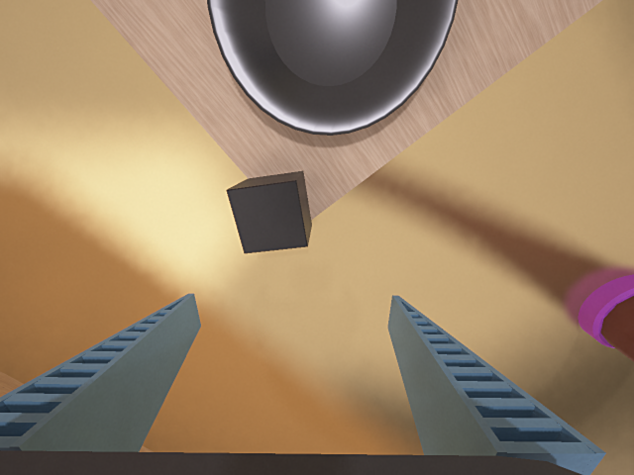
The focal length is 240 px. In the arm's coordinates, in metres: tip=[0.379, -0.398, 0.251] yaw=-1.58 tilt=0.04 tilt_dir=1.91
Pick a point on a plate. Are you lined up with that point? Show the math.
Plate: at (330, 56)
Where the gripper would land: (314, 206)
Offset right in the picture ≈ 0.012 m
Offset up in the picture ≈ 0.128 m
Picture right, in the arm's axes = (cos(yaw), sin(yaw)) = (cos(-1.58), sin(-1.58)) = (-0.009, -1.000)
Picture up, in the arm's axes = (-sin(yaw), cos(yaw)) = (1.000, -0.009)
Move = offset right × picture right + offset up × picture up = 0.012 × (-0.009, -1.000) + 0.128 × (1.000, -0.009) = (0.128, -0.013) m
New position = tip + move = (0.379, -0.398) + (0.128, -0.013) = (0.507, -0.411) m
Distance to move = √(0.128² + (-0.013)²) = 0.129 m
Lined up (within 0.02 m)? 0.129 ≥ 0.02, so no
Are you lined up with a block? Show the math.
Block: at (271, 212)
Where the gripper would land: (314, 206)
Offset right in the picture ≈ -0.032 m
Offset up in the picture ≈ 0.011 m, ignoring height (the point only appears below the landing spot because of the viewpoint)
Picture right, in the arm's axes = (cos(yaw), sin(yaw)) = (cos(-1.58), sin(-1.58)) = (-0.009, -1.000)
Picture up, in the arm's axes = (-sin(yaw), cos(yaw)) = (1.000, -0.009)
Move = offset right × picture right + offset up × picture up = -0.032 × (-0.009, -1.000) + 0.011 × (1.000, -0.009) = (0.011, 0.032) m
New position = tip + move = (0.379, -0.398) + (0.011, 0.032) = (0.390, -0.366) m
Distance to move = √(0.011² + 0.032²) = 0.034 m
Lined up (within 0.02 m)? 0.034 ≥ 0.02, so no
